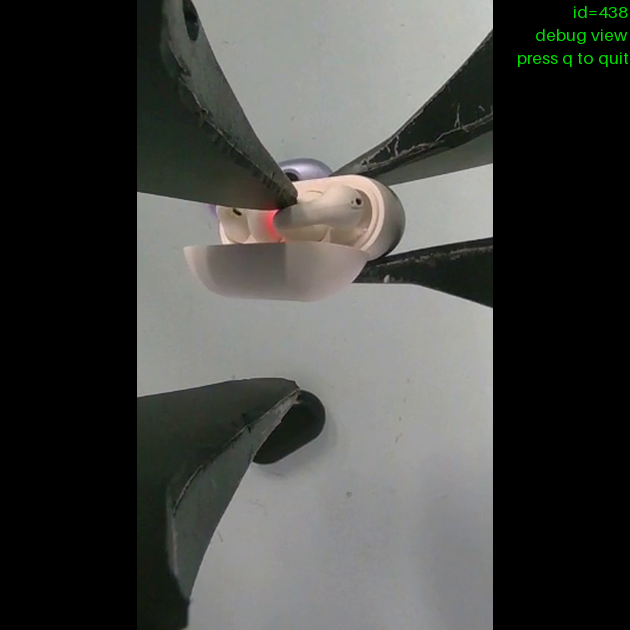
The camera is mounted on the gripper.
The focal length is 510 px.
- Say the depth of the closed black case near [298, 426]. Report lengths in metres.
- around 0.368 m
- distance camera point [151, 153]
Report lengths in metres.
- around 0.089 m
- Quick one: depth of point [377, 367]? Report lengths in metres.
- around 0.382 m
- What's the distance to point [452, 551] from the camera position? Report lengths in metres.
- around 0.407 m
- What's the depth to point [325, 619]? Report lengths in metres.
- around 0.416 m
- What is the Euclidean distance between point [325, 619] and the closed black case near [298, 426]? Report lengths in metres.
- around 0.172 m
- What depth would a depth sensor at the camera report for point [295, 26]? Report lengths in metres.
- around 0.344 m
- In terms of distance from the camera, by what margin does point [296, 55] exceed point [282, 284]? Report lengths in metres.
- around 0.207 m
